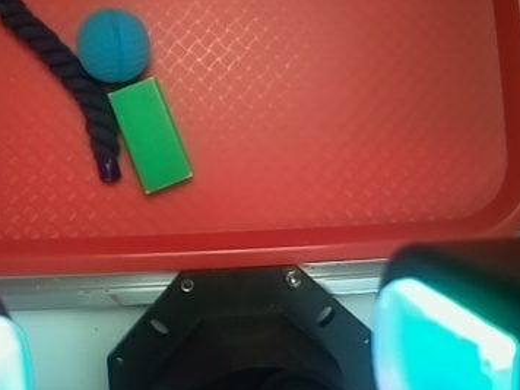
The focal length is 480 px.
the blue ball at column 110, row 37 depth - 25.5 centimeters
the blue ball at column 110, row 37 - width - 3.7 centimeters
